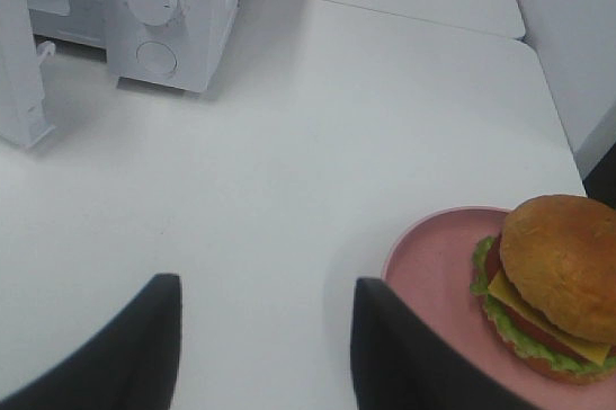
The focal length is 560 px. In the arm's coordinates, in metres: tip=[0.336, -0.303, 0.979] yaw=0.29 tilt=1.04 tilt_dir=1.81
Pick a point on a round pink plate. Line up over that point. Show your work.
Round pink plate: pixel (434, 267)
Where the gripper would land: below the picture
Gap right in the picture ~ 0.151 m
Gap up in the picture ~ 0.156 m
Picture right, in the arm's axes = (cos(yaw), sin(yaw)) = (cos(0.29), sin(0.29)) = (0.958, 0.286)
Picture up, in the arm's axes = (-sin(yaw), cos(yaw)) = (-0.286, 0.958)
Move = gap right * picture right + gap up * picture up = 0.151 * (0.958, 0.286) + 0.156 * (-0.286, 0.958) = (0.100, 0.193) m
Goal = tip + move = (0.336, -0.303) + (0.100, 0.193) = (0.436, -0.110) m
Length of the move = sqrt(0.100**2 + 0.193**2) = 0.217 m
Already lined up (within 0.02 m)? 0.217 >= 0.02, so no
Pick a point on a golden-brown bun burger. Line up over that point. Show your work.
Golden-brown bun burger: pixel (564, 279)
Where the gripper would land: below the picture
Gap right in the picture ~ 0.207 m
Gap up in the picture ~ 0.117 m
Picture right, in the arm's axes = (cos(yaw), sin(yaw)) = (cos(0.29), sin(0.29)) = (0.958, 0.286)
Picture up, in the arm's axes = (-sin(yaw), cos(yaw)) = (-0.286, 0.958)
Move = gap right * picture right + gap up * picture up = 0.207 * (0.958, 0.286) + 0.117 * (-0.286, 0.958) = (0.165, 0.171) m
Goal = tip + move = (0.336, -0.303) + (0.165, 0.171) = (0.501, -0.132) m
Length of the move = sqrt(0.165**2 + 0.171**2) = 0.238 m
Already lined up (within 0.02 m)? 0.238 >= 0.02, so no
